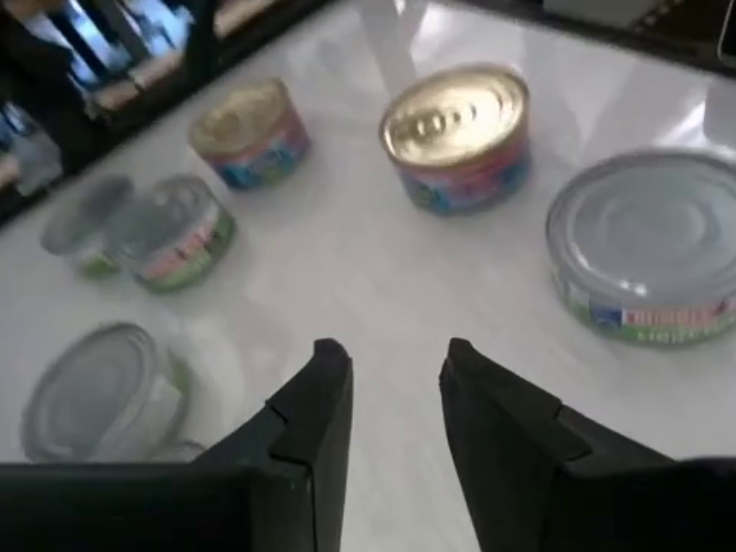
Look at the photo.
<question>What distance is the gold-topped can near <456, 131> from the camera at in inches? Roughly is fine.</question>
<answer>Roughly 11 inches from the viewpoint.</answer>
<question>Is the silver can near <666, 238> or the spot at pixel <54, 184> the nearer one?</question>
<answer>The silver can near <666, 238>, it seems.</answer>
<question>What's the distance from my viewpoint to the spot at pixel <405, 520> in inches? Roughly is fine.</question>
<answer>That's 8 inches.</answer>
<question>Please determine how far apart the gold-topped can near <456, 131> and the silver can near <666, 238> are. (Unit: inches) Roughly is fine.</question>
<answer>Roughly 5 inches in a straight line.</answer>
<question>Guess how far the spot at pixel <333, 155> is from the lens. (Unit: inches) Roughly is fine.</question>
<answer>Roughly 15 inches.</answer>
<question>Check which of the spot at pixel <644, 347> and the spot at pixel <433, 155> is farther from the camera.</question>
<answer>It would be the spot at pixel <433, 155>.</answer>
